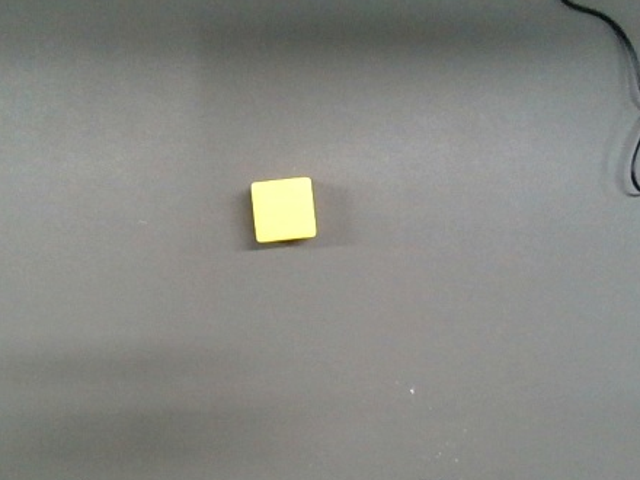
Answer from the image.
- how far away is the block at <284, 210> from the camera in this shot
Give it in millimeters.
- I'd say 460 mm.
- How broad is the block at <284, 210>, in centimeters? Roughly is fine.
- 5 cm, roughly.
